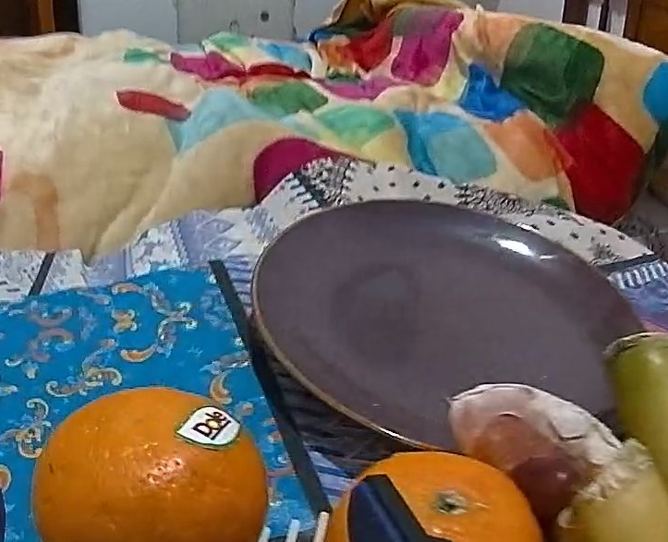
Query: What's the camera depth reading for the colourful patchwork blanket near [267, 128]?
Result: About 0.48m.
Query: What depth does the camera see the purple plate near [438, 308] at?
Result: Roughly 0.28m from the viewpoint.
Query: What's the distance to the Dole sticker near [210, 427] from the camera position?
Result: 0.14m, roughly.
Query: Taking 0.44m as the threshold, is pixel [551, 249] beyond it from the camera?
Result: No.
